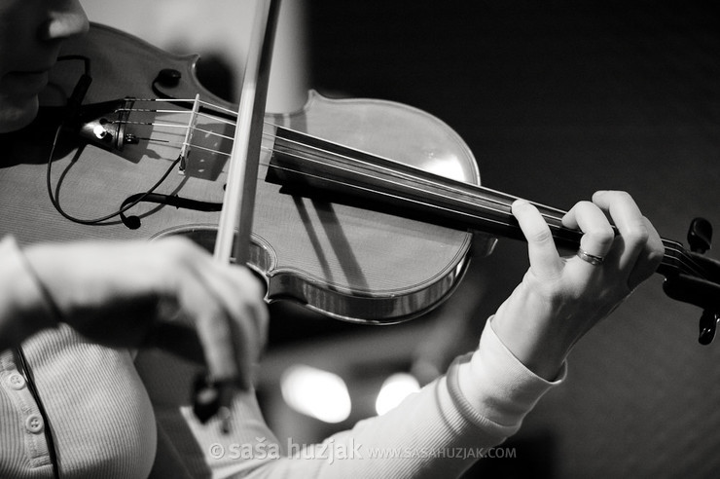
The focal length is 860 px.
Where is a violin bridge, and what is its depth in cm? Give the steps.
Position in the image: (189, 135)
Edge pixels: (180, 173), (198, 94)
Size in the image = √((198 − 180)² + (173 − 94)²) = 81 px
True size ≈ 4.1 cm
Distance = focal length × true size / size in the image = 860 × 4.1 / 81 = 43.5 cm
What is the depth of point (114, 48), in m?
0.48
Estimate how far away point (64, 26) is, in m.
0.41
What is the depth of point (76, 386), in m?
0.39
